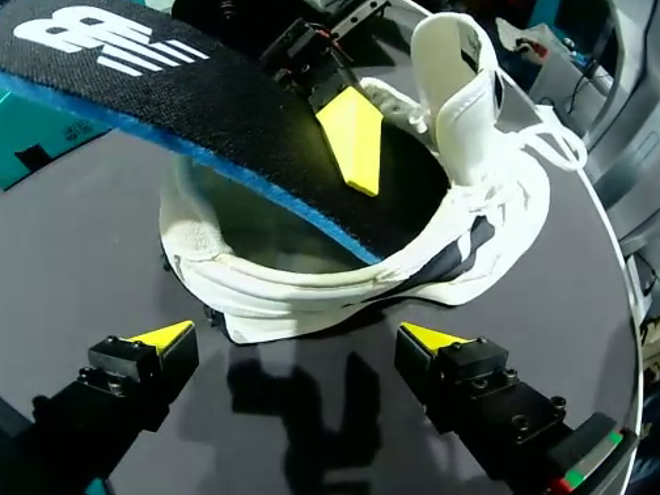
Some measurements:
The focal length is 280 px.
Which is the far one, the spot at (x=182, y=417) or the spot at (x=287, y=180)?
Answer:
the spot at (x=182, y=417)
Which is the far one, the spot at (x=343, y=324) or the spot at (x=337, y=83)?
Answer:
the spot at (x=343, y=324)
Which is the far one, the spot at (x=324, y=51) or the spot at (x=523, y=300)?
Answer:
the spot at (x=523, y=300)
